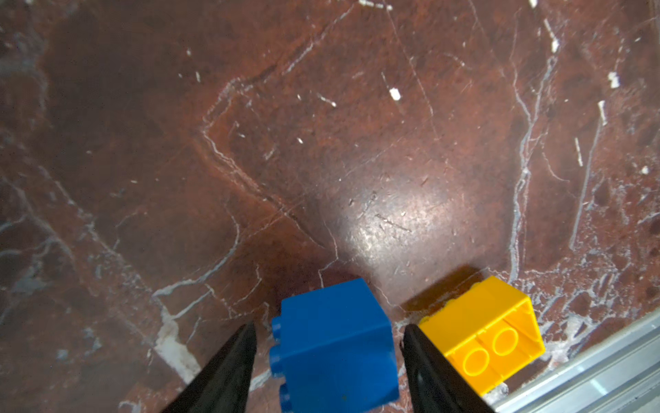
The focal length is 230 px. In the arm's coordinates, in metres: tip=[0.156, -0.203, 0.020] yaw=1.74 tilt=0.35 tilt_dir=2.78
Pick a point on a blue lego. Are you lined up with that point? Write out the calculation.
Blue lego: pixel (333, 357)
Going straight down, the gripper lands at: (327, 339)
Offset right in the picture ≈ 0.000 m
Offset up in the picture ≈ 0.005 m, ignoring height (the point only appears below the landing spot because of the viewpoint)
Picture right, in the arm's axes = (cos(yaw), sin(yaw)) = (cos(1.74), sin(1.74)) = (-0.168, 0.986)
Picture up, in the arm's axes = (-sin(yaw), cos(yaw)) = (-0.986, -0.168)
Move = offset right · picture right + offset up · picture up = 0.000 · (-0.168, 0.986) + 0.005 · (-0.986, -0.168) = (-0.005, -0.001) m
Target = tip + move = (0.156, -0.203) + (-0.005, -0.001) = (0.151, -0.204) m
Distance to move = √((-0.005)² + (-0.001)²) = 0.005 m
Lined up (within 0.02 m)? 0.005 < 0.02, so yes
